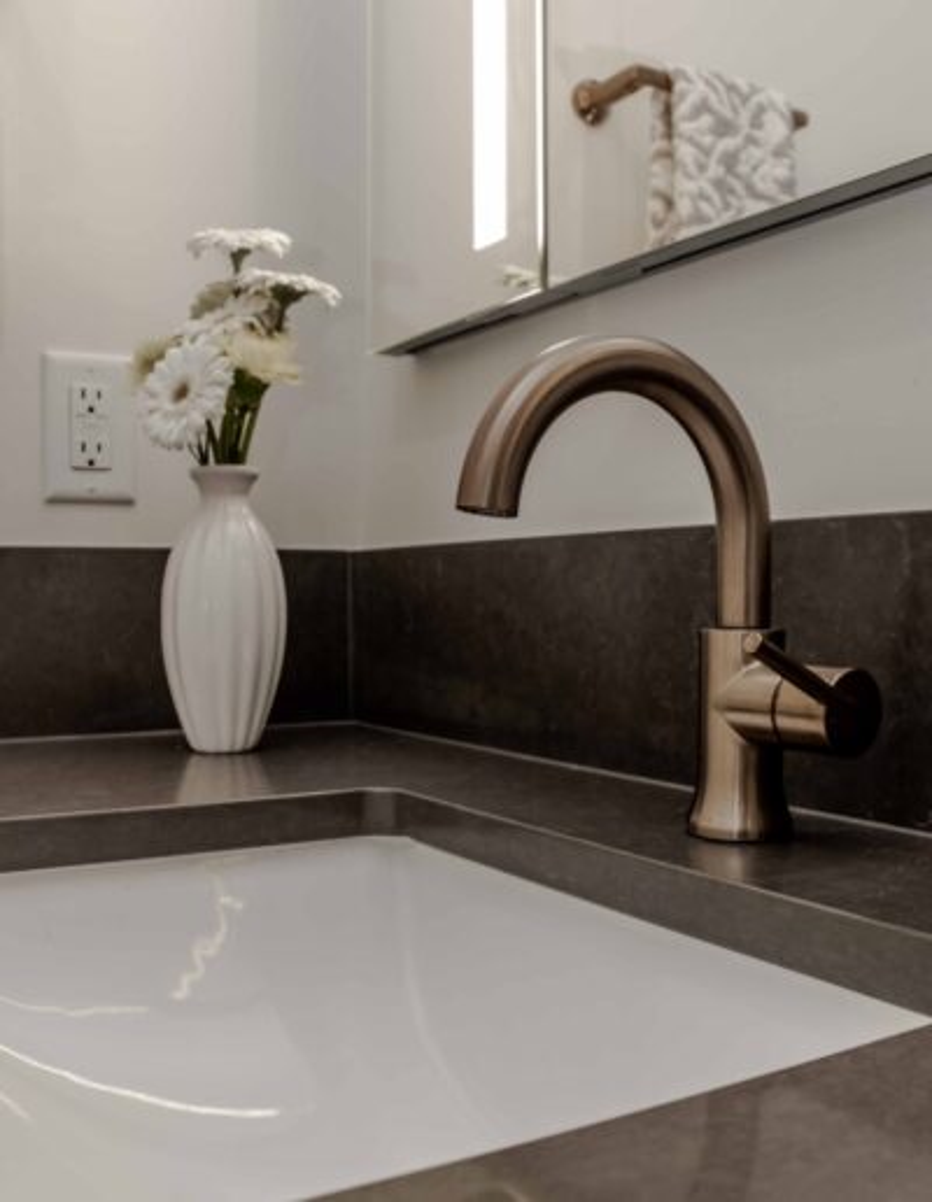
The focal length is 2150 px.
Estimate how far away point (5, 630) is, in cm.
146.2
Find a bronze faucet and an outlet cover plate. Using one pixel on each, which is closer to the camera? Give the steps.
Bronze faucet: at (742, 632), depth ≈ 104.2 cm
Outlet cover plate: at (61, 427), depth ≈ 148.5 cm
Depths: 104.2 < 148.5
Closer: bronze faucet
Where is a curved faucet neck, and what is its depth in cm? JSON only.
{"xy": [672, 397], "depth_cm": 104.0}
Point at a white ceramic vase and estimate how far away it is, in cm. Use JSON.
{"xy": [224, 616], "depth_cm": 137.3}
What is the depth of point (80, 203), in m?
1.498
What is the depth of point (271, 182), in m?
1.569
